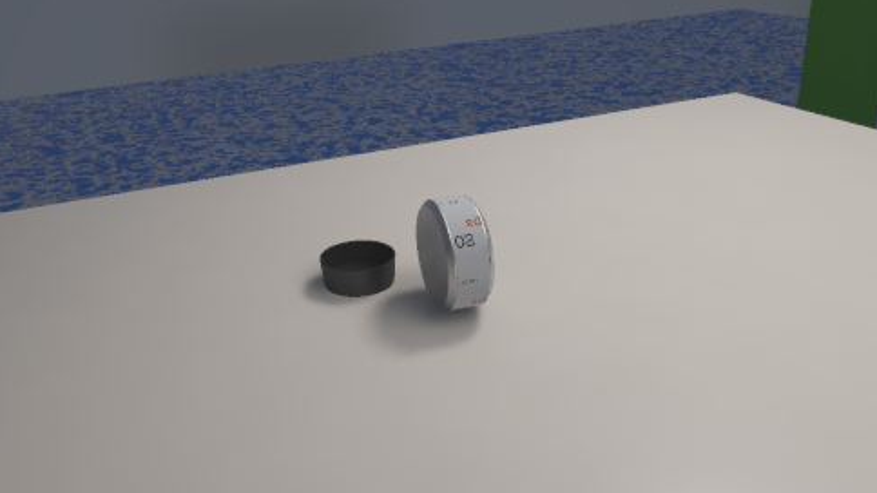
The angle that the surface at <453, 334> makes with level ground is 0 degrees.
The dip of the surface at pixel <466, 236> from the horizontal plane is 51 degrees.
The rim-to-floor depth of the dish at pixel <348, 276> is 0.8 in.
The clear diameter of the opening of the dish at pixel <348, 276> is 2.3 in.
